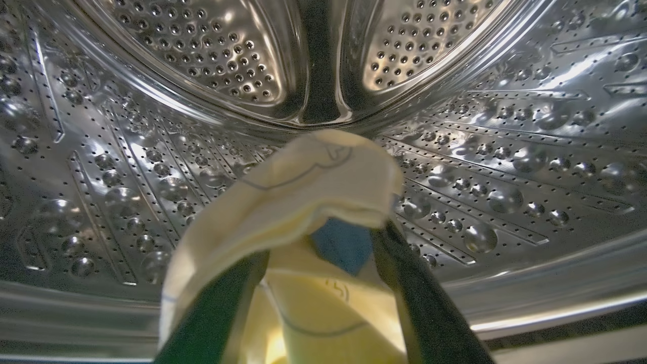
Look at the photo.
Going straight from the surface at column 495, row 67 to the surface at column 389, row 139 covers 12 cm.
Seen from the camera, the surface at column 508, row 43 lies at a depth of 22 cm.
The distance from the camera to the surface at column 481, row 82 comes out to 24 cm.
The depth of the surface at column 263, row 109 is 29 cm.
